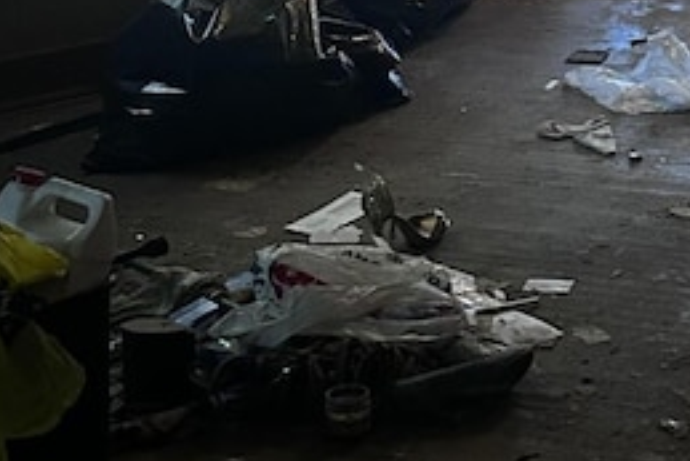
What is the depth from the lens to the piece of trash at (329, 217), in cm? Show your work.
Opposite edges: (289, 237), (363, 195)
Actual size across the view ≈ 19.0 cm
Apparent size = √((363 - 289)² + (237 - 195)²) = 85 px
Focal length ≈ 1750 px
Distance = focal length · actual size / apparent size = 1750 · 19.0 / 85 = 391.2 cm
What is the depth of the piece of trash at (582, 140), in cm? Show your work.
Opposite edges: (539, 127), (618, 151)
Actual size across the view ≈ 21.6 cm
Apparent size = √((618 - 539)² + (151 - 127)²) = 83 px
Distance = focal length · actual size / apparent size = 1750 · 21.6 / 83 = 455.4 cm
